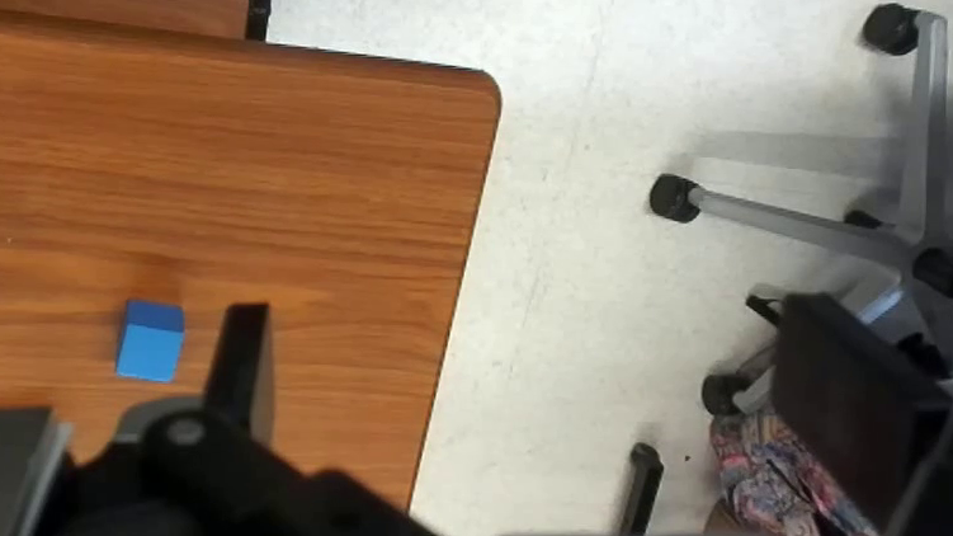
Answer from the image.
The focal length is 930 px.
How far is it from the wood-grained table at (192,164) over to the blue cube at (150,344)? 92 mm
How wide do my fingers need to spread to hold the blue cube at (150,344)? 30 mm
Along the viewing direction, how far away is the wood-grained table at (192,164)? 461 mm
